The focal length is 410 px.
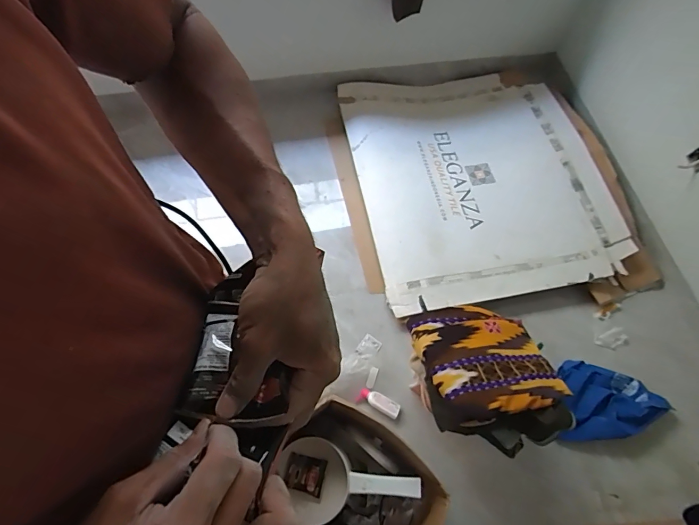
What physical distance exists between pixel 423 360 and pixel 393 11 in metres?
1.21

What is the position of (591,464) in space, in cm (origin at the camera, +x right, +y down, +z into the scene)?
(72.8, 60.6, 123.3)

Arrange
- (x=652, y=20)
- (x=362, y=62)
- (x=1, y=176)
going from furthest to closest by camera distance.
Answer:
(x=362, y=62) > (x=652, y=20) > (x=1, y=176)

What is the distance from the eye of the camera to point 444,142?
164.9cm

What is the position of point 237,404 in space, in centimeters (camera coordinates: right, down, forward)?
(-8.0, 10.2, 29.4)

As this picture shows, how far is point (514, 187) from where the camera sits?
5.084 ft

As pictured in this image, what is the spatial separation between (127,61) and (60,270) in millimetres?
178

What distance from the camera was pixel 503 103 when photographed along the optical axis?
172.4cm

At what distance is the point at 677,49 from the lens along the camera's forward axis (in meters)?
1.18

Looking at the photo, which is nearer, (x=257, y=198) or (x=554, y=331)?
(x=257, y=198)

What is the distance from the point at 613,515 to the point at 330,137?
155.5 centimetres

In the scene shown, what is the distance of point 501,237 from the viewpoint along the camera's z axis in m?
1.46

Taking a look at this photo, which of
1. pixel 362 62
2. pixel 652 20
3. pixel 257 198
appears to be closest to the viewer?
pixel 257 198

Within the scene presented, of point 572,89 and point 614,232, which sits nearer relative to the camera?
point 614,232

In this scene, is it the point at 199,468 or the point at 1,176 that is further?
the point at 199,468

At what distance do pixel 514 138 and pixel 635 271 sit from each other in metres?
0.66

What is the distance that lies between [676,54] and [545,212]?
56.9 cm

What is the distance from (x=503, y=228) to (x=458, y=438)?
733mm

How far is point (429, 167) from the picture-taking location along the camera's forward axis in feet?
5.20

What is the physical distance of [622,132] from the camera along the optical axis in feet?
4.87

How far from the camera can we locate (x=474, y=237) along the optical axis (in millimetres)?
1471

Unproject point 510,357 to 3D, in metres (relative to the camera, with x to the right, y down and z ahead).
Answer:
(0.397, 0.233, 1.010)

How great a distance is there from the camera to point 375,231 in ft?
4.79
